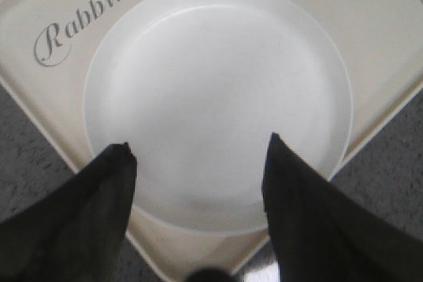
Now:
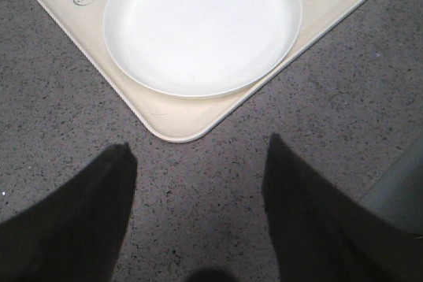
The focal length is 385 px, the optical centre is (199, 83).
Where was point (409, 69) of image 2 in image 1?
out of view
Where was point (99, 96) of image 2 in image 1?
hidden
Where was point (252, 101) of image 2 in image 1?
hidden
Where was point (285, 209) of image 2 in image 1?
on the gripper
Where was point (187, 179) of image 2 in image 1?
out of view
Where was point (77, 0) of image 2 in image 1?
[41, 57]
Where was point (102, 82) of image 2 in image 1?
hidden
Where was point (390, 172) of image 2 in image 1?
out of view
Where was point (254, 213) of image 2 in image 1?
out of view
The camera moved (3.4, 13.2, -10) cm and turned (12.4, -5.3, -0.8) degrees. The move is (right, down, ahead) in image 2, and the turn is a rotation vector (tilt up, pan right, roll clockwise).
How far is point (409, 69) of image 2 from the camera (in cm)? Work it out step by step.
Match in image 1: out of view, so can't triangulate
Depth by eye ≈ 32.4 cm
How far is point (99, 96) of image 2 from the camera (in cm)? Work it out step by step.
Match in image 1: hidden, so can't triangulate
Depth by eye ≈ 34.6 cm
